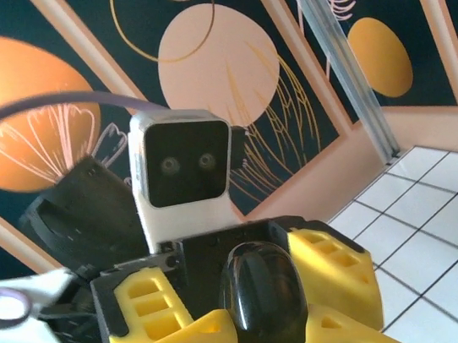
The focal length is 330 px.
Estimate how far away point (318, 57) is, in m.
0.749
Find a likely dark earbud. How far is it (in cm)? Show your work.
Pixel: (262, 296)
Edge pixels: (234, 323), (305, 323)
Span in the image = 305 - 234 = 71 px
Physical span ≈ 1.7 cm
Distance = focal length * physical span / span in the image = 330 * 1.7 / 71 = 7.9 cm
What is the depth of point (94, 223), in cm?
22.1
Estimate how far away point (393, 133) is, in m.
0.834
